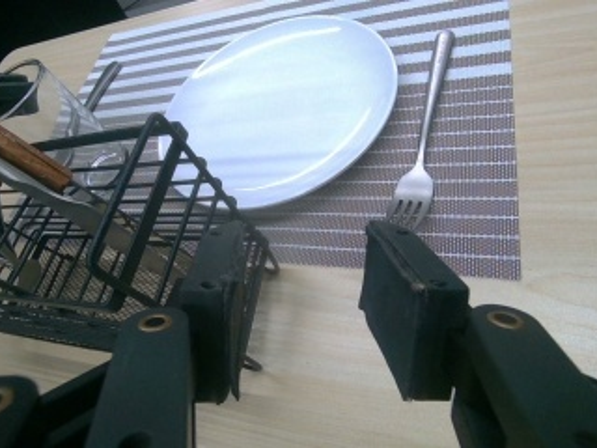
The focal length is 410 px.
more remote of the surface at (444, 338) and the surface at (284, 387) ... the surface at (284, 387)
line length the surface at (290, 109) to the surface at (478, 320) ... 0.284 metres
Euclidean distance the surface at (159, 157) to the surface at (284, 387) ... 0.231 metres
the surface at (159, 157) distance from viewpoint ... 0.357 metres
